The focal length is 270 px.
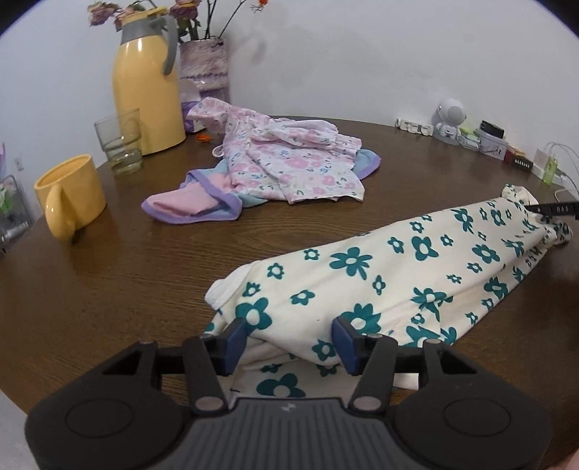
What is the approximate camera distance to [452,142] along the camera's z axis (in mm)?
610

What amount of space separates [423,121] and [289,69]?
0.416 m

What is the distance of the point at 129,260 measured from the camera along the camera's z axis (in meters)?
0.236

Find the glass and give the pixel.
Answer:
(119, 141)

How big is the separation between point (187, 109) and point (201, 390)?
0.624 metres

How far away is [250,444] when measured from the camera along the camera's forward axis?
4.6 centimetres

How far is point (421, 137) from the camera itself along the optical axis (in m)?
0.611

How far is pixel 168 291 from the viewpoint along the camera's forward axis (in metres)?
0.208

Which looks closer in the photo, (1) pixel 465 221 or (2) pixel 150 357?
(2) pixel 150 357

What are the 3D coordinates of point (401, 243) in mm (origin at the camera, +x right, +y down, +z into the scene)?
(89, -15, 200)

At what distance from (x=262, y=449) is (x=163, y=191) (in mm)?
365

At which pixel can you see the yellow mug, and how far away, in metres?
[68, 195], 0.241 metres

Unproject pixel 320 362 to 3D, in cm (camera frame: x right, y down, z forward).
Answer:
(1.8, 5.9, 15.0)

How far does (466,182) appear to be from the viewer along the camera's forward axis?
40.6cm

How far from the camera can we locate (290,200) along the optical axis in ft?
0.972

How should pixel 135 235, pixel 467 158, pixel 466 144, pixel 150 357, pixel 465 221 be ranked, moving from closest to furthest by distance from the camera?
pixel 150 357 < pixel 465 221 < pixel 135 235 < pixel 467 158 < pixel 466 144

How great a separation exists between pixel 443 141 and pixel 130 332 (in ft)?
2.672

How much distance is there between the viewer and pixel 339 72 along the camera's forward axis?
598 millimetres

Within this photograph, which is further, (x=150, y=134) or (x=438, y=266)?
(x=150, y=134)
